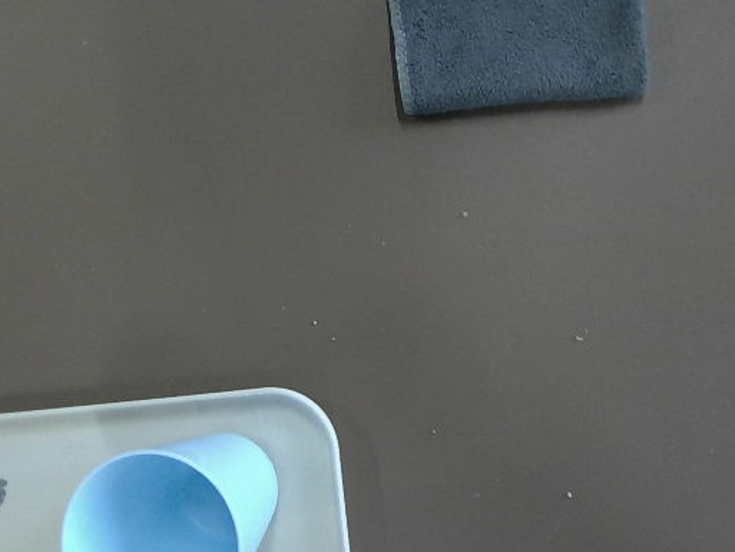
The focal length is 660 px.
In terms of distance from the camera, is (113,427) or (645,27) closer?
(645,27)

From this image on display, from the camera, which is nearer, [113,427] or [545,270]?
[545,270]

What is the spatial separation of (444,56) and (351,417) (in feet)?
0.62

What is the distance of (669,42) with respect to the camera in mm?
321

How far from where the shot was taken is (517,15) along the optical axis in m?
0.33

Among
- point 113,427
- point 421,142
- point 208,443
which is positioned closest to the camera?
point 208,443

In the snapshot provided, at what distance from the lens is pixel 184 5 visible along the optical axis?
0.36 m

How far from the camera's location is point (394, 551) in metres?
0.34

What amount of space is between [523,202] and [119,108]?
0.23 meters

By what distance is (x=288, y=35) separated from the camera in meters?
0.35

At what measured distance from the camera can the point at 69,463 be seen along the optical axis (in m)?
0.37

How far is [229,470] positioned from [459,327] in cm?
12.9

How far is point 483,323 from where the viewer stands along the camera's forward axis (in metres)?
0.33

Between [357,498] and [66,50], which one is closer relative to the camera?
[357,498]

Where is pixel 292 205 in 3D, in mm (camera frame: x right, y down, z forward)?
(-39, -37, 352)

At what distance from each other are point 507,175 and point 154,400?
0.22 m

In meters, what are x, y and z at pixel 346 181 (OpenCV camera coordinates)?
(-0.011, -0.050, 0.347)

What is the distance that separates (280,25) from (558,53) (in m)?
0.15

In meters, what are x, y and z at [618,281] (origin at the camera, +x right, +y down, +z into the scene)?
(0.124, 0.003, 0.323)

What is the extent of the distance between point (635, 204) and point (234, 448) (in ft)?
0.75

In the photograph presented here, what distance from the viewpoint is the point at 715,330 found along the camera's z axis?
12.37 inches

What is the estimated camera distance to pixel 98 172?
0.37 m

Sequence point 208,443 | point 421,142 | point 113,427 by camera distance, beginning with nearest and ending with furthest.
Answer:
1. point 208,443
2. point 421,142
3. point 113,427
